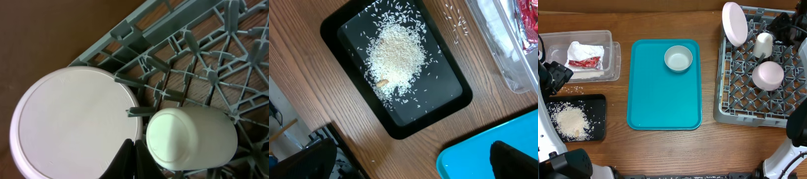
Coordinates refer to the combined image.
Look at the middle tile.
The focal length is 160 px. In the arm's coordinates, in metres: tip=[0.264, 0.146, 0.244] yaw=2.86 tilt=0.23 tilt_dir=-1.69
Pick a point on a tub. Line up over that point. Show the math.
Tub: pixel (533, 74)
Going straight down, the gripper lands at: (418, 79)
Gap right in the image ≈ 0.167 m
Gap up in the image ≈ 0.025 m
Image right, in the arm's axes = (cos(yaw), sin(yaw)) = (cos(2.86), sin(2.86)) = (-0.961, 0.278)
Image up, in the arm's axes = (-sin(yaw), cos(yaw)) = (-0.278, -0.961)
Move = gap right × image right + gap up × image up = 0.167 × (-0.961, 0.278) + 0.025 × (-0.278, -0.961) = (-0.167, 0.022) m
Goal = tip + move = (0.264, 0.146) + (-0.167, 0.022) = (0.097, 0.168) m
Length of the move = √((-0.167)² + 0.022²) = 0.168 m
Already lined up (within 0.02 m)? 0.168 ≥ 0.02, so no
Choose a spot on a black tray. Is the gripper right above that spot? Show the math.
Black tray: pixel (454, 99)
Going straight down, the gripper lands at: (418, 79)
Gap right in the image ≈ 0.077 m
Gap up in the image ≈ -0.043 m
Image right, in the arm's axes = (cos(yaw), sin(yaw)) = (cos(2.86), sin(2.86)) = (-0.961, 0.278)
Image up, in the arm's axes = (-sin(yaw), cos(yaw)) = (-0.278, -0.961)
Move = gap right × image right + gap up × image up = 0.077 × (-0.961, 0.278) + (-0.043) × (-0.278, -0.961) = (-0.062, 0.063) m
Goal = tip + move = (0.264, 0.146) + (-0.062, 0.063) = (0.202, 0.209) m
Length of the move = √((-0.062)² + 0.063²) = 0.088 m
Lined up (within 0.02 m)? 0.088 ≥ 0.02, so no
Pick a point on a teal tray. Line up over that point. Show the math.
Teal tray: pixel (473, 154)
Going straight down, the gripper lands at: (418, 79)
Gap right in the image ≈ 0.130 m
Gap up in the image ≈ -0.175 m
Image right, in the arm's axes = (cos(yaw), sin(yaw)) = (cos(2.86), sin(2.86)) = (-0.961, 0.278)
Image up, in the arm's axes = (-sin(yaw), cos(yaw)) = (-0.278, -0.961)
Move = gap right × image right + gap up × image up = 0.130 × (-0.961, 0.278) + (-0.175) × (-0.278, -0.961) = (-0.076, 0.204) m
Goal = tip + move = (0.264, 0.146) + (-0.076, 0.204) = (0.188, 0.350) m
Length of the move = √((-0.076)² + 0.204²) = 0.218 m
Already lined up (within 0.02 m)? 0.218 ≥ 0.02, so no
